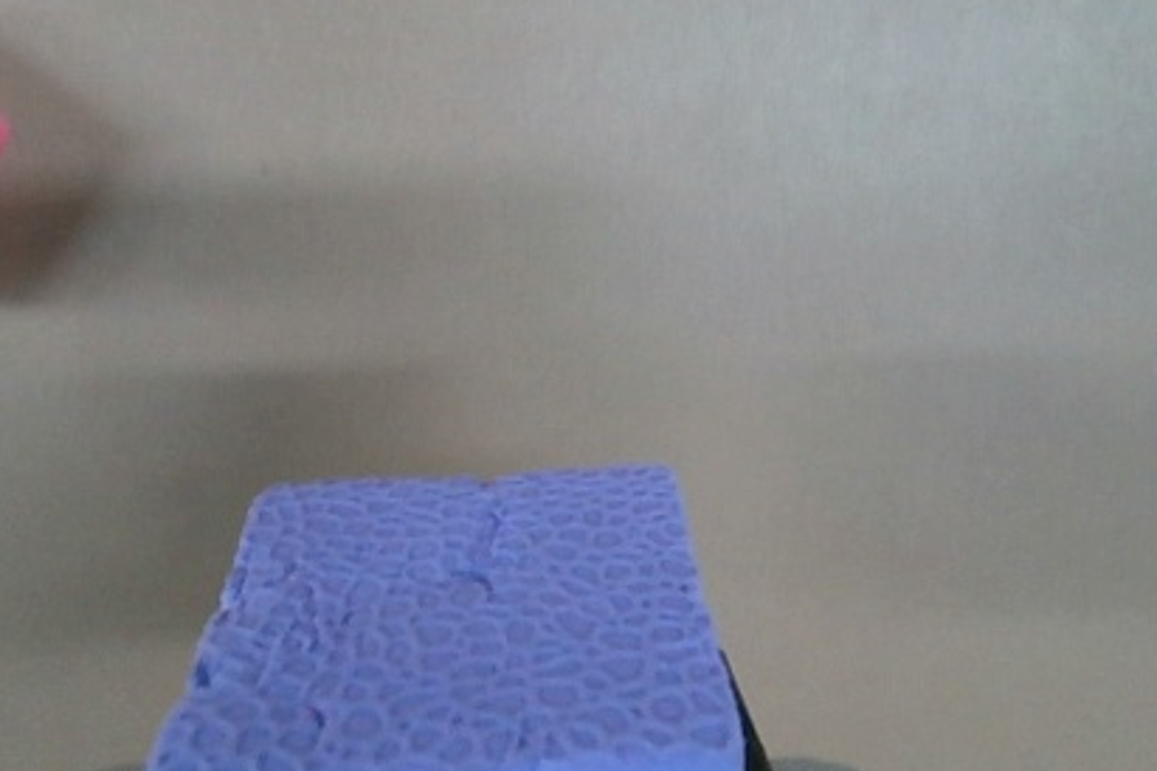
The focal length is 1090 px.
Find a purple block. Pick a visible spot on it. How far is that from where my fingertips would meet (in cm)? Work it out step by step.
Where the fingertips would meet: pixel (475, 690), depth ≈ 16.4 cm
Purple block: pixel (457, 696), depth ≈ 12.7 cm
Forward = object depth − fingertip depth = 12.7 − 16.4 = -3.7 cm
Right of the fingertips ≈ 0.0 cm
Down from the fingertips ≈ -1.3 cm
Straight-line distance = √(forward² + right² + down²) = √((-3.7)² + 0.0² + (-1.3)²) = 3.9 cm
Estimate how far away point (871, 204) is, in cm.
30.7
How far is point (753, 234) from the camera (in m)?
0.308
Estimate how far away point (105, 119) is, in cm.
30.3
